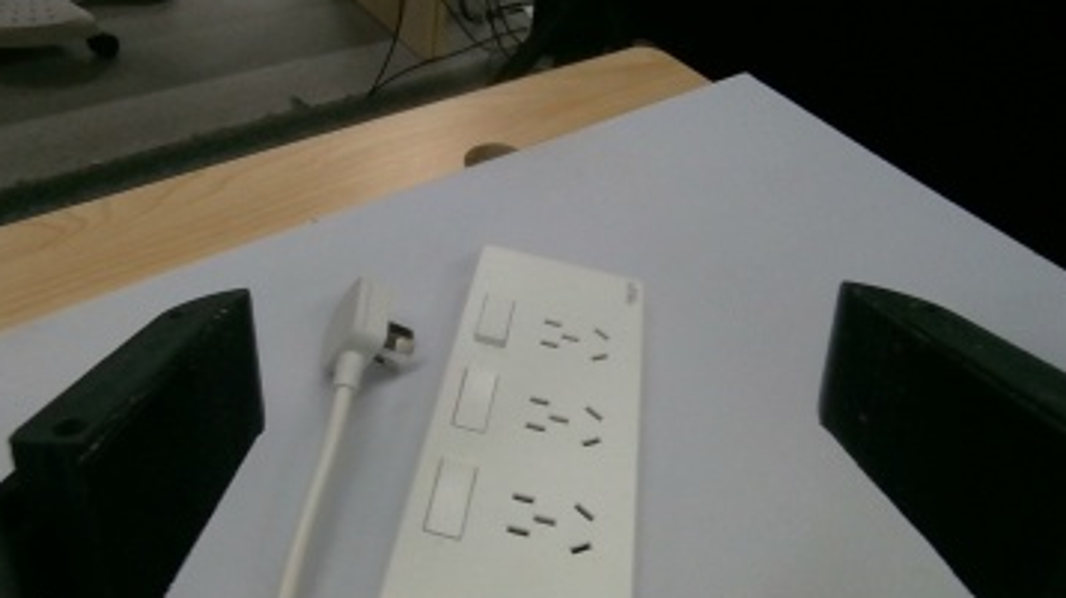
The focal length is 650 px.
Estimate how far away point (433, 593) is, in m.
0.21
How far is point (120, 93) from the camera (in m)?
1.47
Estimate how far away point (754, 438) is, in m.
0.30
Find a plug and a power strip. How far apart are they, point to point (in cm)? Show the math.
Plug: pixel (364, 337), depth ≈ 27.5 cm
Power strip: pixel (513, 545), depth ≈ 22.9 cm
Gap in the image plane ≈ 9.2 cm
Depth gap = 27.5 - 22.9 = 4.6 cm
Straight-line distance = √(gap in the image plane² + depth gap²) = √(9.2² + 4.6²) = 10.3 cm
